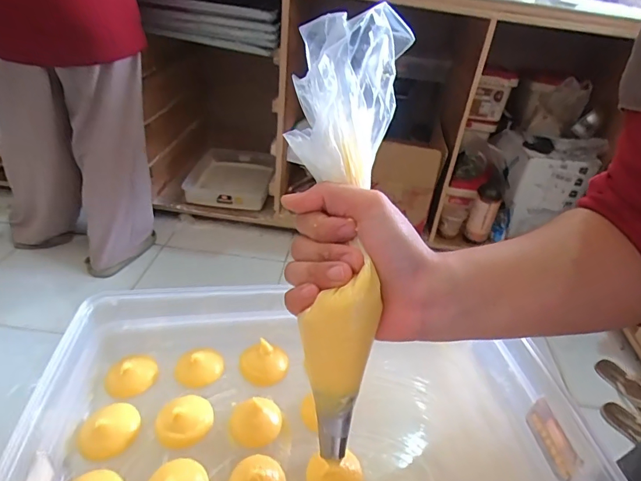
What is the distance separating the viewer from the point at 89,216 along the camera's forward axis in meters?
1.305

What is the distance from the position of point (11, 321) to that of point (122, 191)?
0.448m

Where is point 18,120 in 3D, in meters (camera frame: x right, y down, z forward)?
(-0.706, -0.282, 1.034)

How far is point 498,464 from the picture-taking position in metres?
0.332

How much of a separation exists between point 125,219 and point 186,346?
110.7 cm

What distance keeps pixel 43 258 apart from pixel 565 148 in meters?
1.612

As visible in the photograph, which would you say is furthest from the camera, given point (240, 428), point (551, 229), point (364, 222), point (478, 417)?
point (478, 417)

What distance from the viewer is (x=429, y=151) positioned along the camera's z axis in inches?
46.91

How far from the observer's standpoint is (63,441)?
31.5 centimetres

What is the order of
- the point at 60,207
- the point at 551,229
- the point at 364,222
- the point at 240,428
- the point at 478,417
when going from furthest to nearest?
the point at 60,207
the point at 478,417
the point at 240,428
the point at 551,229
the point at 364,222

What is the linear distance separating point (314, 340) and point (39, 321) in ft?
3.650

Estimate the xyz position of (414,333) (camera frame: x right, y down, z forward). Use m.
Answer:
(0.055, 0.055, 0.250)

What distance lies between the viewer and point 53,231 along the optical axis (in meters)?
1.284

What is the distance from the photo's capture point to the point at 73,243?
1.319m

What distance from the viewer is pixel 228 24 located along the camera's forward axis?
3.420ft

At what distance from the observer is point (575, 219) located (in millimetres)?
297

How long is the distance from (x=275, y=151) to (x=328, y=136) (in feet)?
3.375

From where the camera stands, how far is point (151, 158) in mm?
1323

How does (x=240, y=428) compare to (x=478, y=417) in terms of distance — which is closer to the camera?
(x=240, y=428)

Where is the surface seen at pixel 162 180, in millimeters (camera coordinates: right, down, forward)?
(-509, -196, 1408)

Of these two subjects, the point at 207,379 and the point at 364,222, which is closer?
the point at 364,222

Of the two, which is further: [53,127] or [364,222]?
[53,127]

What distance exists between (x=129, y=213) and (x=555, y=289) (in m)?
1.351
